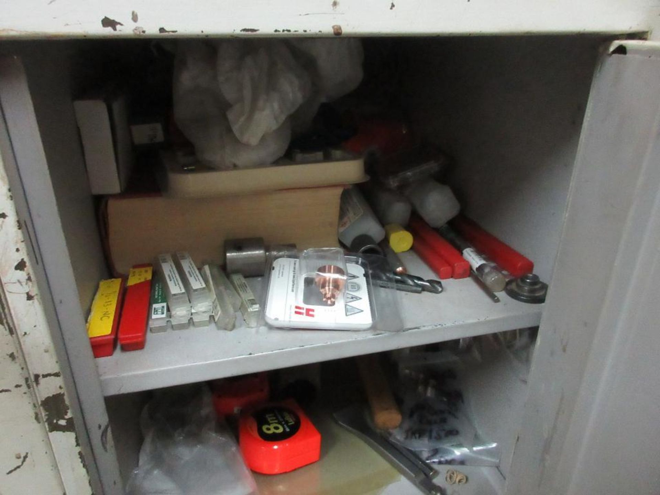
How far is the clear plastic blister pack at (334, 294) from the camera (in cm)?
49.8
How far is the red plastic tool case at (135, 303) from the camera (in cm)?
45.4
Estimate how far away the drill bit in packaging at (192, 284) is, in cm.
48.1
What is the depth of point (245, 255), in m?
0.545
